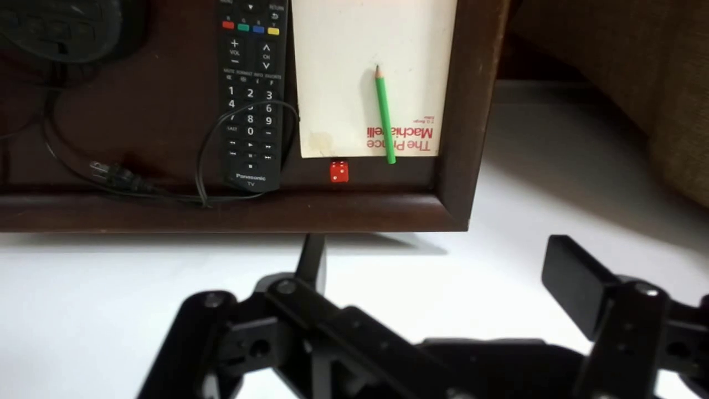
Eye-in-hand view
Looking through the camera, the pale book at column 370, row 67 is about 13.1 in away.
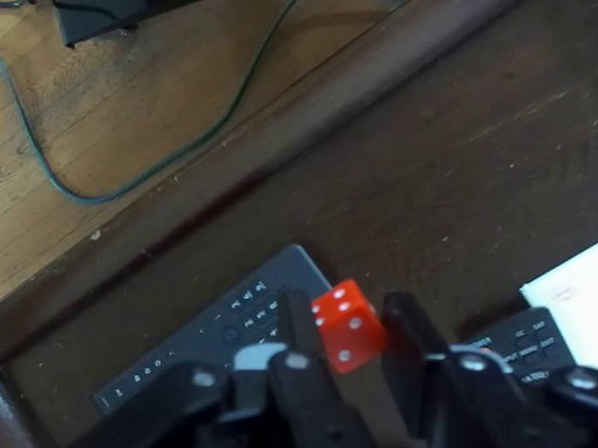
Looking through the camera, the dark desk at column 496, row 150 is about 15.4 in away.
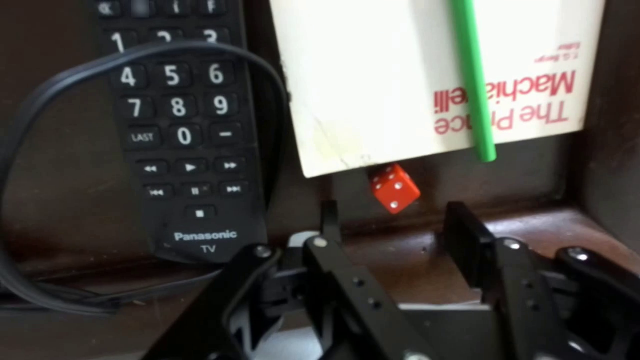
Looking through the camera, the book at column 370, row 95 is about 6.0 in away.
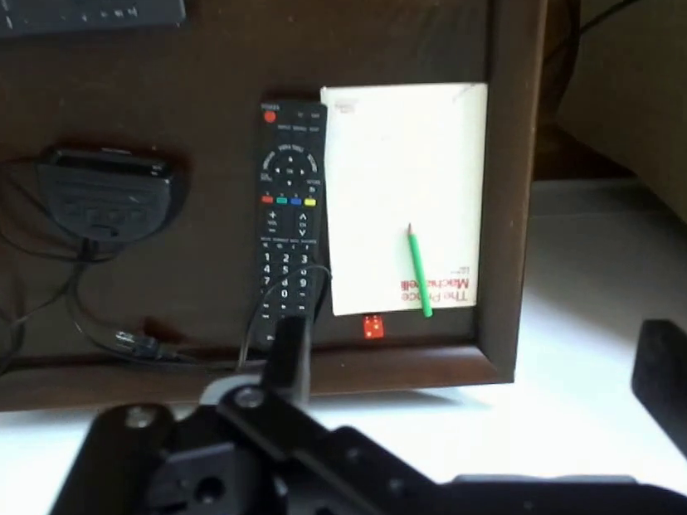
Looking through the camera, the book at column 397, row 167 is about 18.9 in away.
